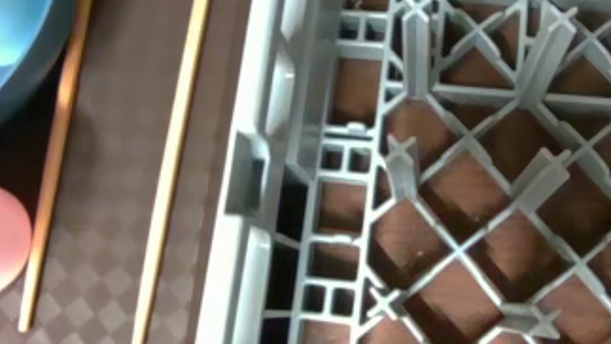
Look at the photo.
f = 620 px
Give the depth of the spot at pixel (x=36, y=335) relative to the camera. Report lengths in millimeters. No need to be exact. 316mm
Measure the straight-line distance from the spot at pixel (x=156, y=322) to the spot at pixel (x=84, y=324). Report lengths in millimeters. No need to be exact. 37mm
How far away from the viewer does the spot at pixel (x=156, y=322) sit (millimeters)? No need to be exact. 305mm
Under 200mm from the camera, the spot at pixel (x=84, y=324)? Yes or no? No
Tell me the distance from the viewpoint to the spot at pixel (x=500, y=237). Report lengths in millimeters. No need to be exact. 285mm
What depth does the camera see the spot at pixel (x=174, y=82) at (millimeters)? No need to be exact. 331mm
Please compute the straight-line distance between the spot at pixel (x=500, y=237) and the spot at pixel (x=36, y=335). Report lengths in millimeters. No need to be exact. 233mm
